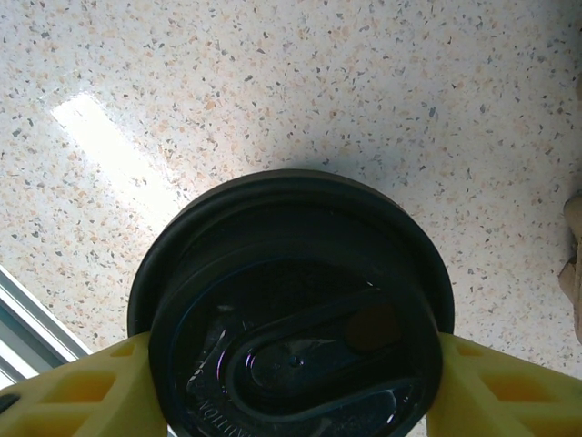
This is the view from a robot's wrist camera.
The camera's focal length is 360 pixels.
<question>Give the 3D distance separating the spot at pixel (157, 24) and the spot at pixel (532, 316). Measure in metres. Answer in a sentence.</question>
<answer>Measured point to point, the spot at pixel (157, 24) and the spot at pixel (532, 316) are 0.272 m apart.</answer>
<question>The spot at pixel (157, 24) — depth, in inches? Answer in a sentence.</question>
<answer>Along the camera's viewing axis, the spot at pixel (157, 24) is 6.9 in out.</answer>
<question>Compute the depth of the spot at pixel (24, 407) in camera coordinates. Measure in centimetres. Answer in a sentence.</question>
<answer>From where the picture was taken, the spot at pixel (24, 407) is about 6.0 cm away.</answer>
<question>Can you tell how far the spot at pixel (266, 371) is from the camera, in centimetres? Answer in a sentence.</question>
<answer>The estimated depth of the spot at pixel (266, 371) from the camera is 9.0 cm.</answer>
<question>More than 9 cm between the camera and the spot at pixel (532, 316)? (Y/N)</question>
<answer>Y</answer>
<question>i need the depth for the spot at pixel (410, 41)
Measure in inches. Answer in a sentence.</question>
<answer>The camera sees the spot at pixel (410, 41) at a depth of 6.9 in.</answer>
